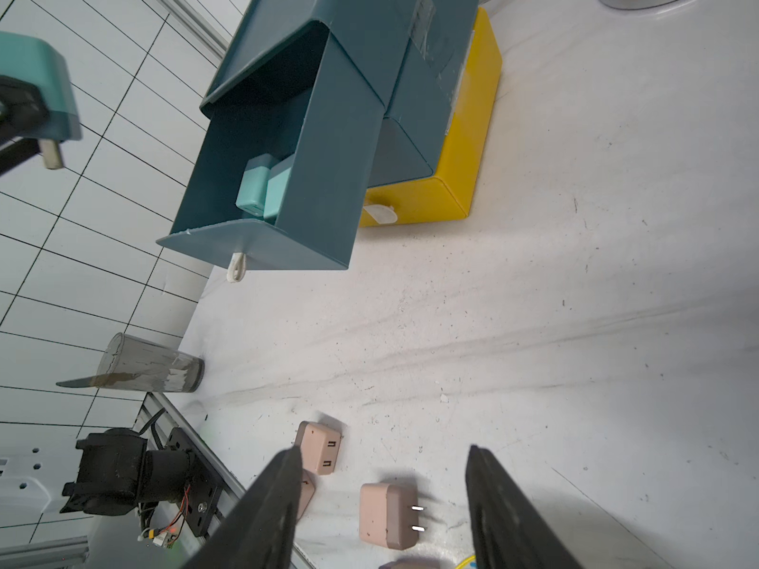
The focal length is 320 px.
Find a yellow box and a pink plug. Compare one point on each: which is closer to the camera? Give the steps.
Yellow box: pixel (463, 148), depth ≈ 32.2 cm
Pink plug: pixel (385, 515), depth ≈ 26.2 cm
Compare the depths: 26.2 < 32.2
Answer: pink plug
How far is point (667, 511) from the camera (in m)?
0.189
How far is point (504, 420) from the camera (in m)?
0.258
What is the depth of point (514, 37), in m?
0.404
